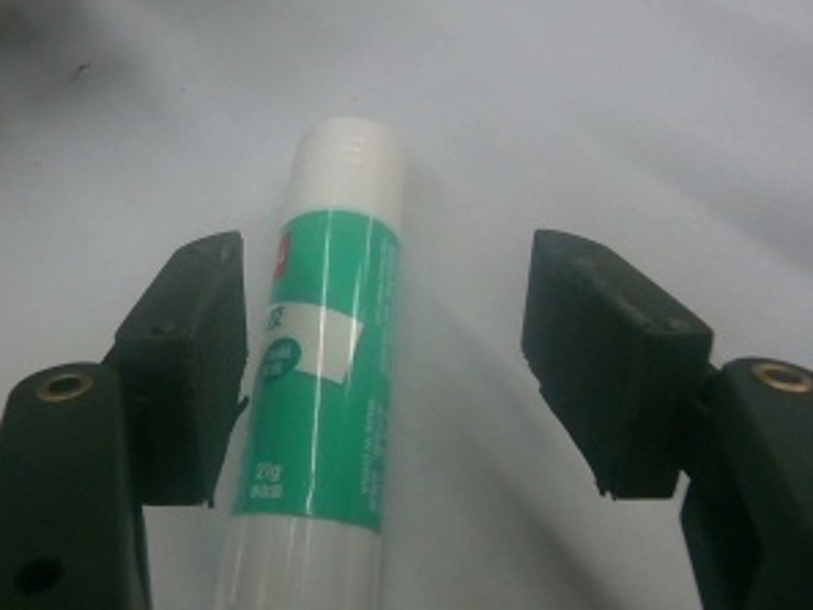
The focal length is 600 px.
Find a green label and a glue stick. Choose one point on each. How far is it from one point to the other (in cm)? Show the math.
Green label: pixel (313, 455), depth ~ 9.3 cm
Glue stick: pixel (302, 548), depth ~ 8.7 cm
Offset in the image plane ~ 1.2 cm
Depth offset = 9.3 - 8.7 = 0.6 cm
Total distance = sqrt(offset in the image plane**2 + depth offset**2) = sqrt(1.2**2 + 0.6**2) = 1.3 cm
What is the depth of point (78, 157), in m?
0.167
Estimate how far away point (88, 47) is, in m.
0.192
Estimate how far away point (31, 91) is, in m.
0.184
